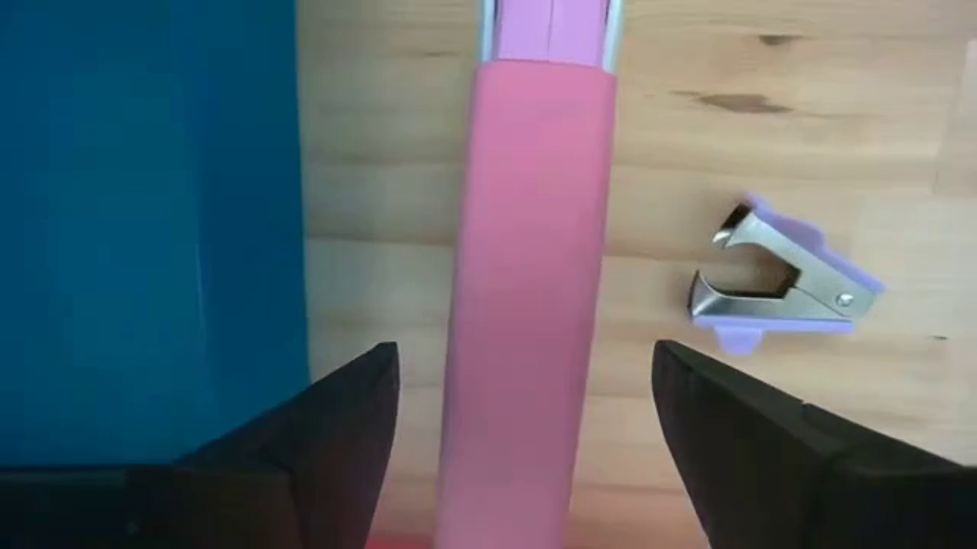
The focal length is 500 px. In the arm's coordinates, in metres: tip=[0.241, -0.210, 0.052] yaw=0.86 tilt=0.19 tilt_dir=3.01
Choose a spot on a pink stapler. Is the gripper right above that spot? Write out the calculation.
Pink stapler: pixel (532, 261)
Where the gripper would land: (532, 350)
Offset right in the picture: about 0.000 m
Offset up in the picture: about 0.021 m
Picture right, in the arm's axes = (cos(yaw), sin(yaw)) = (cos(0.86), sin(0.86)) = (0.652, 0.758)
Picture up, in the arm's axes = (-sin(yaw), cos(yaw)) = (-0.758, 0.652)
Move = offset right * picture right + offset up * picture up = 0.000 * (0.652, 0.758) + 0.021 * (-0.758, 0.652) = (-0.016, 0.014) m
Goal = tip + move = (0.241, -0.210) + (-0.016, 0.014) = (0.225, -0.196) m
Distance to move = sqrt((-0.016)^2 + 0.014^2) = 0.021 m
Lined up (within 0.02 m)? 0.021 >= 0.02, so no
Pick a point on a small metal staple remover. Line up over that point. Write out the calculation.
Small metal staple remover: pixel (823, 290)
Where the gripper would land: (532, 350)
Offset right in the picture: about 0.090 m
Offset up in the picture: about 0.006 m
Picture right, in the arm's axes = (cos(yaw), sin(yaw)) = (cos(0.86), sin(0.86)) = (0.652, 0.758)
Picture up, in the arm's axes = (-sin(yaw), cos(yaw)) = (-0.758, 0.652)
Move = offset right * picture right + offset up * picture up = 0.090 * (0.652, 0.758) + 0.006 * (-0.758, 0.652) = (0.054, 0.072) m
Goal = tip + move = (0.241, -0.210) + (0.054, 0.072) = (0.295, -0.138) m
Distance to move = sqrt(0.054^2 + 0.072^2) = 0.090 m
Already lined up (within 0.02 m)? 0.090 >= 0.02, so no
